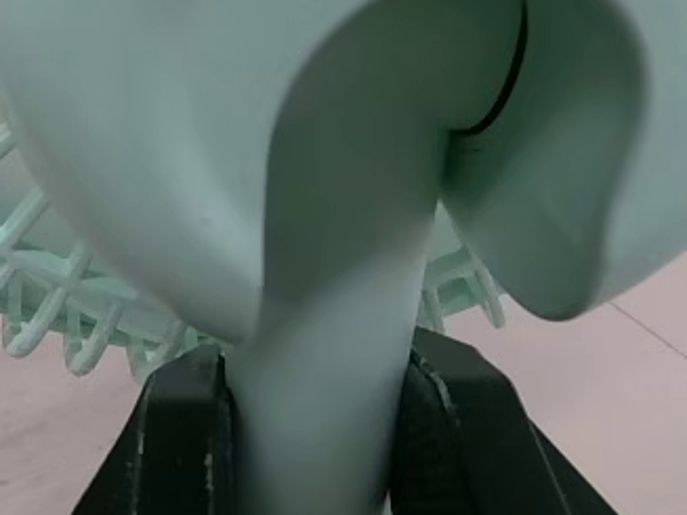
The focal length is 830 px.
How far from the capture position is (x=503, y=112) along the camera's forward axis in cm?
6.2

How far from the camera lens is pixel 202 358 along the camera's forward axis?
0.255 ft

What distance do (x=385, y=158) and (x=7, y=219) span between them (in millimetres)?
42

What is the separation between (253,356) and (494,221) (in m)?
0.024

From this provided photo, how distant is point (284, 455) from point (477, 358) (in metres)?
0.020

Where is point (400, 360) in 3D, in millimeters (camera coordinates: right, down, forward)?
(5, 10, 77)

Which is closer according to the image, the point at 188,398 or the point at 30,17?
the point at 30,17

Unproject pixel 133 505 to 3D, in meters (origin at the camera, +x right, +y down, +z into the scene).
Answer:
(-0.016, 0.019, 0.062)

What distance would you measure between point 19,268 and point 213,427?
0.030 m

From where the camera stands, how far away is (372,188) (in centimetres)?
6.4

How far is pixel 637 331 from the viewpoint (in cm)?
30.6

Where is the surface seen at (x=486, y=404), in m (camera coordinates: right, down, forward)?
(0.012, 0.013, 0.072)

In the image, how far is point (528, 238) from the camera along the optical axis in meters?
0.063

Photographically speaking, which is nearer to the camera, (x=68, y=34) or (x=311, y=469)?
(x=68, y=34)

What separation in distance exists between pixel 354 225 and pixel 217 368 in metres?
0.021

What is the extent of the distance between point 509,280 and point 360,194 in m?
0.013

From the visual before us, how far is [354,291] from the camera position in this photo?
0.069 m

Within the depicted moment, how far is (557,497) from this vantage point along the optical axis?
6.6cm

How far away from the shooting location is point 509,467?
0.067 m

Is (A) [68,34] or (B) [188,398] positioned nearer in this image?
(A) [68,34]

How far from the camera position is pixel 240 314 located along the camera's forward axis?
0.056m
